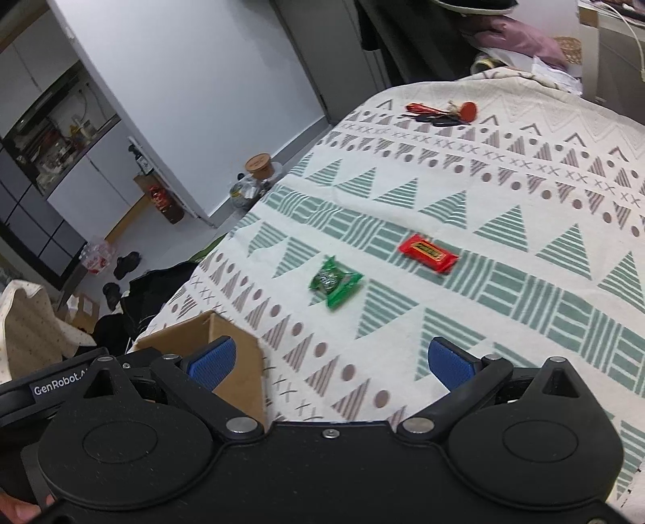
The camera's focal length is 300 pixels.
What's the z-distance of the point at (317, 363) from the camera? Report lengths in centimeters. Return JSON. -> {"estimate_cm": 31.7}
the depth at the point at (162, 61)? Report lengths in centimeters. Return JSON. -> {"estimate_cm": 93.0}
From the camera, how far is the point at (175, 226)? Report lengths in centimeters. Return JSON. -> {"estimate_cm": 166.3}
